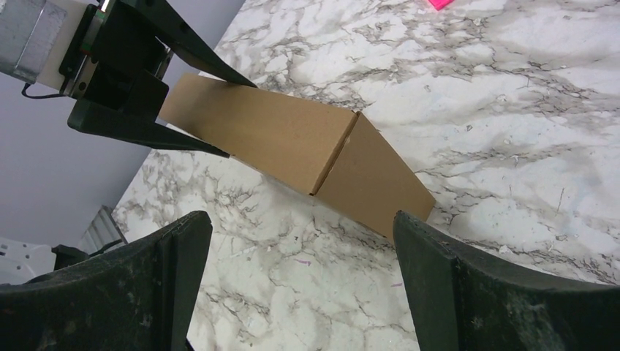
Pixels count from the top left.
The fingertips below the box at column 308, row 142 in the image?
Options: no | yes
yes

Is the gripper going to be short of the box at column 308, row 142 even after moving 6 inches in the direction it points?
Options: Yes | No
No

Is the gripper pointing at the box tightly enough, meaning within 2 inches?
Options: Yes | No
Yes

